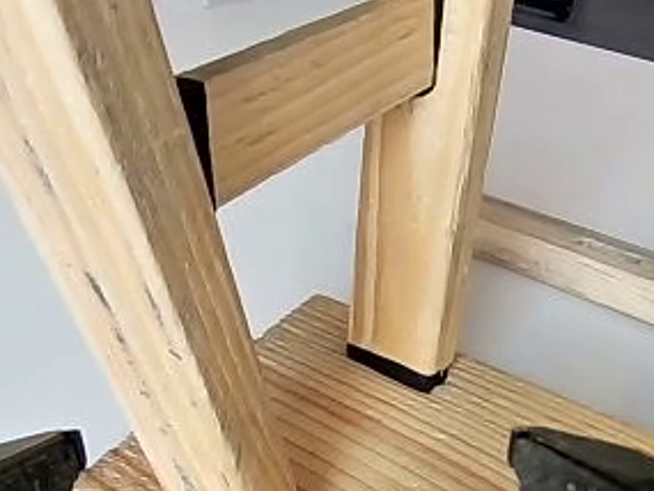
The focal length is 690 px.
Which is at less depth: the spot at (423, 469) or the spot at (19, 462)?
(A) the spot at (19, 462) (B) the spot at (423, 469)
Answer:
A
Which is at less depth: the spot at (535, 473) or the spot at (382, 223)?
(A) the spot at (535, 473) (B) the spot at (382, 223)
Answer:
A
Which is at less depth: the spot at (324, 437) or the spot at (551, 489)?
(A) the spot at (551, 489) (B) the spot at (324, 437)
Answer:
A
What's the range from the camera to the spot at (427, 304)?
(A) 4.2 in (B) 9.1 in
Answer:
B
The spot at (423, 469) to the spot at (535, 473), how far?
(A) 3.1 in (B) 5.1 in
Answer:
B
